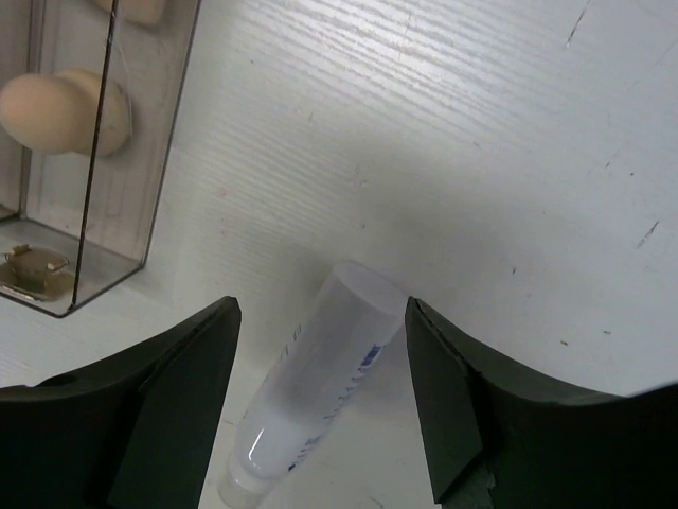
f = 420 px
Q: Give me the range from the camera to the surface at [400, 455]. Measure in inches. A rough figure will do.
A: It's roughly 10 inches from the lens.
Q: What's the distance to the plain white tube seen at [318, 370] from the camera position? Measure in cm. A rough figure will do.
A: Its depth is about 20 centimeters.
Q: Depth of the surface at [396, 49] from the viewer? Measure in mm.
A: About 188 millimeters.
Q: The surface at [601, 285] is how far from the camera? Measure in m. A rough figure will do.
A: The depth is 0.21 meters.
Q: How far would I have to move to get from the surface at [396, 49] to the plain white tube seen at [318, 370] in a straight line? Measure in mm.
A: roughly 155 millimeters
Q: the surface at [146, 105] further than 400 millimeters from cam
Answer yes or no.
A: no
